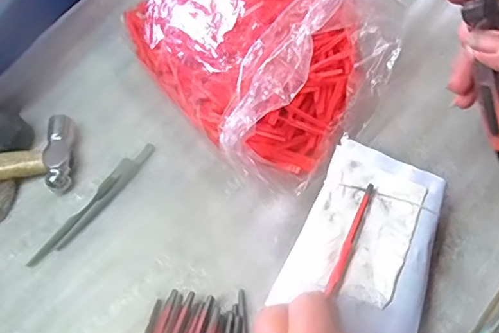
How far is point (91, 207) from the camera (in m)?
0.395
